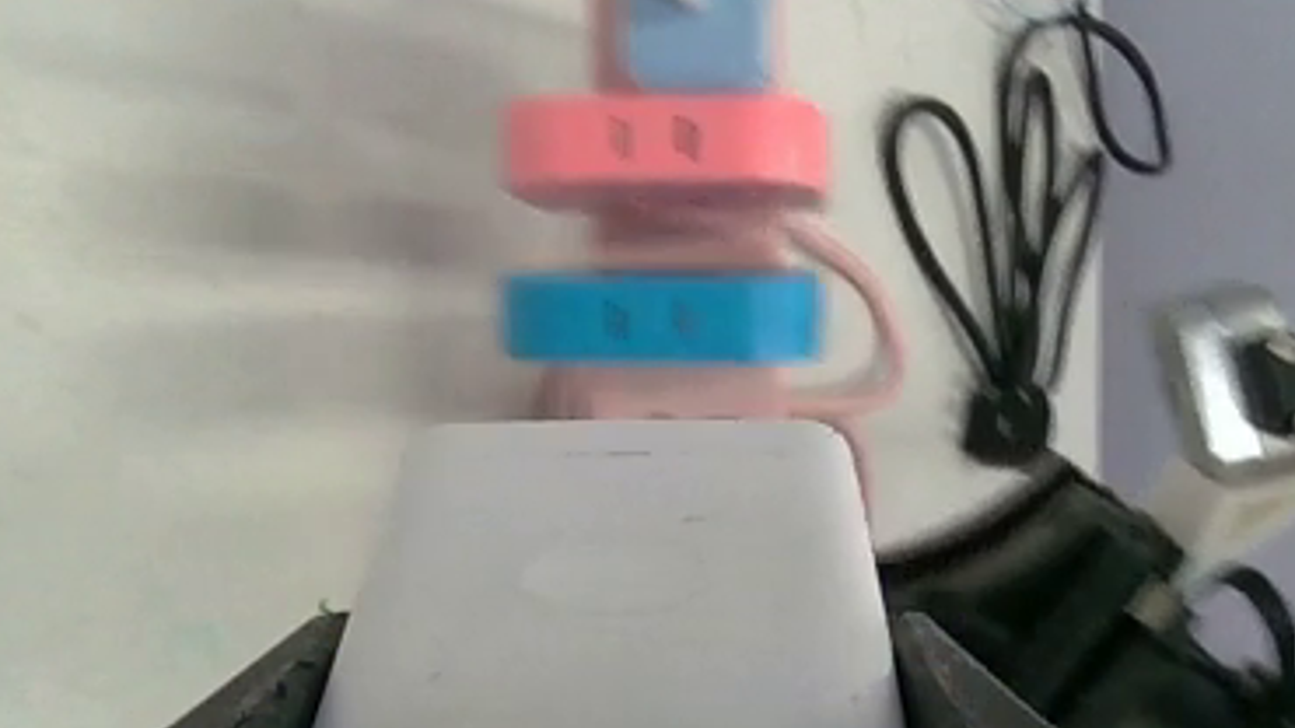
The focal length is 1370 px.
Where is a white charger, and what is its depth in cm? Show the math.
Location: (607, 712)
Opposite edges: (318, 713), (896, 704)
Apparent size = sqrt((896 - 318)**2 + (713 - 704)**2) = 578 px
True size ~ 4.9 cm
Distance = focal length * true size / apparent size = 1370 * 4.9 / 578 = 11.6 cm
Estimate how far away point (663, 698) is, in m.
0.12
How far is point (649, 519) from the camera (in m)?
0.14
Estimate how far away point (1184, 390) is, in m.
0.31
